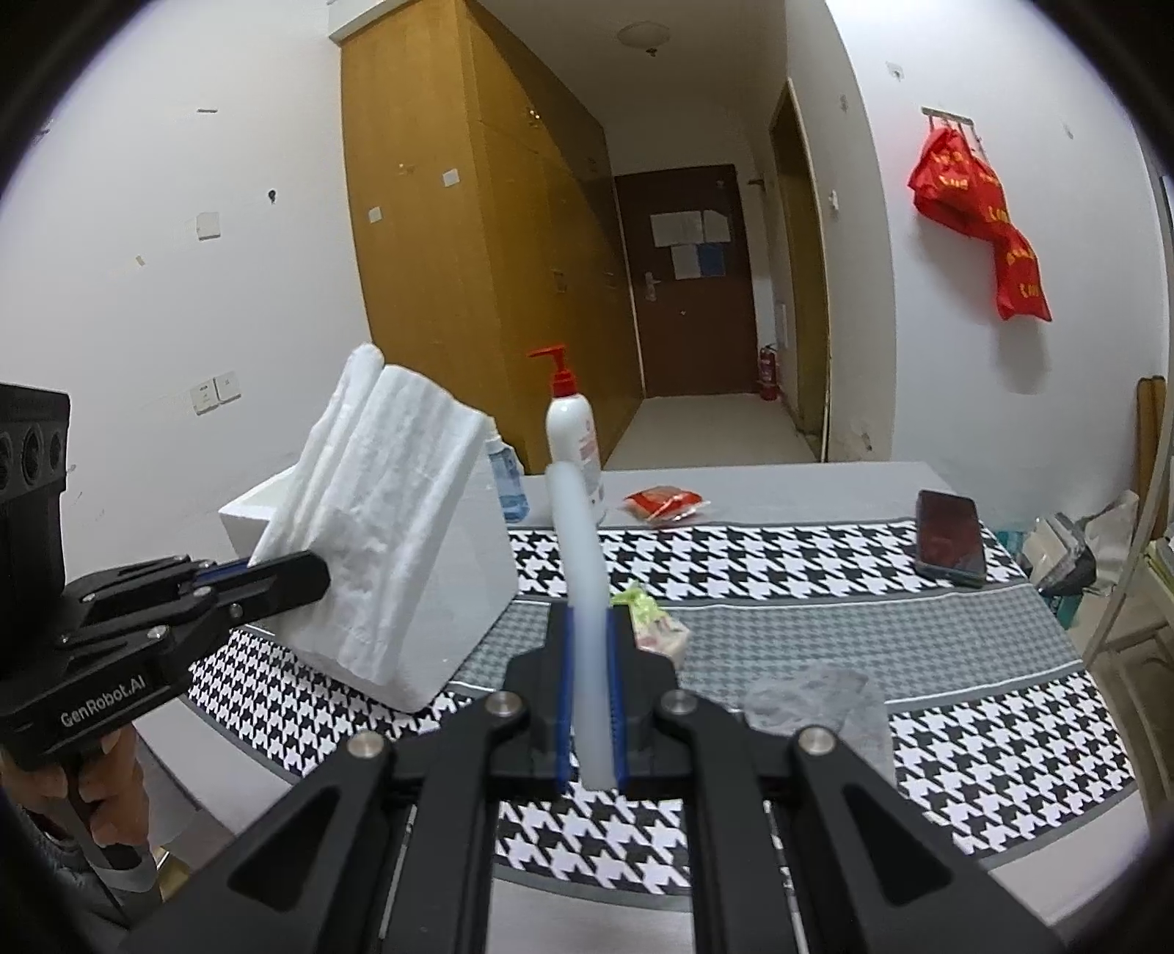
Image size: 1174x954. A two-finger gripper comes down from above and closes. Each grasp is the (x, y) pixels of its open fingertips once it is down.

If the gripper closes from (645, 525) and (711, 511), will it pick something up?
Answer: Yes

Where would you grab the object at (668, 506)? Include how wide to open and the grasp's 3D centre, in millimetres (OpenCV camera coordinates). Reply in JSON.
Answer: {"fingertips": [[639, 528], [710, 504]], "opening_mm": 89, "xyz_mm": [96, 18, 480]}

